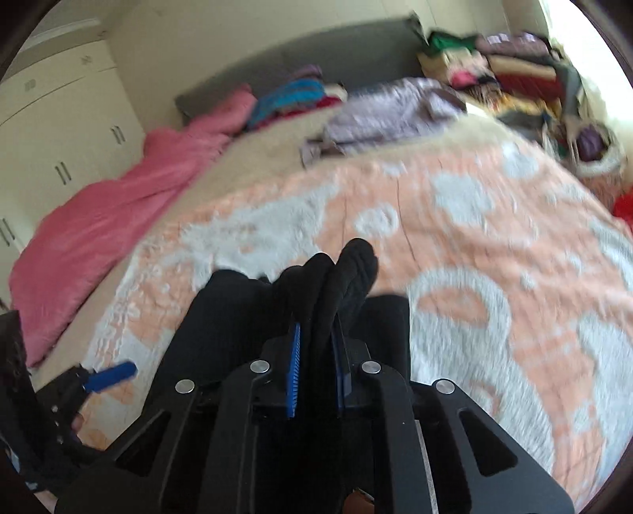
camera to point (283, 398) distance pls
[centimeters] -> I'd say 6.3 centimetres.
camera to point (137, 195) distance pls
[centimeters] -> I'd say 68.8 centimetres.
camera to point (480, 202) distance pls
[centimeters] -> I'd say 27.3 centimetres.
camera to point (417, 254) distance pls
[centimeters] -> I'd say 25.2 centimetres.
